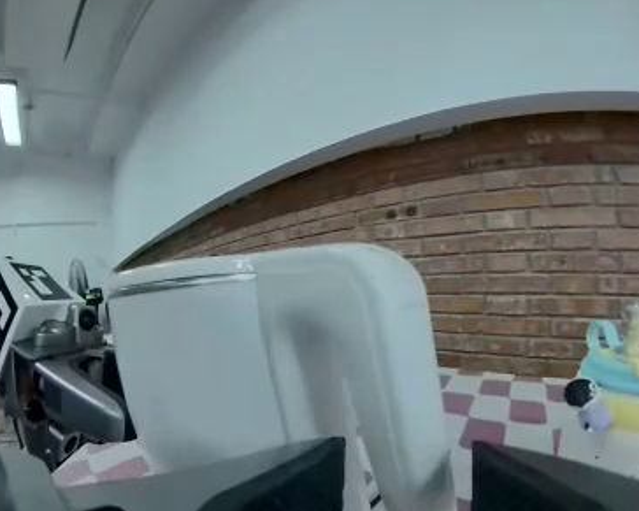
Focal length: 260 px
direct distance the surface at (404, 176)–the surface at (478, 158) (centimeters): 23.2
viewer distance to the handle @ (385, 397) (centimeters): 8.6
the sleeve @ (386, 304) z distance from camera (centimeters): Can't see any sleeve.
